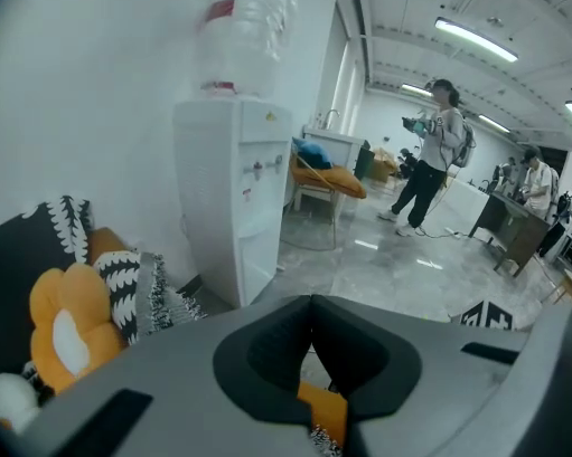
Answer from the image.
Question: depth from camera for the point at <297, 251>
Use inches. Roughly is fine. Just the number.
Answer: 48

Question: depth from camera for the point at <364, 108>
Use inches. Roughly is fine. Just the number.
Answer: 162

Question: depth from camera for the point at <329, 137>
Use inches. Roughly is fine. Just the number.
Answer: 50

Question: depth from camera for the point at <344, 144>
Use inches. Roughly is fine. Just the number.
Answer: 49

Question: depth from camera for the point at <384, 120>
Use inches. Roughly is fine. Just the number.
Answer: 158

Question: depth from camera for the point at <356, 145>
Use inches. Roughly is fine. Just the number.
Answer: 48

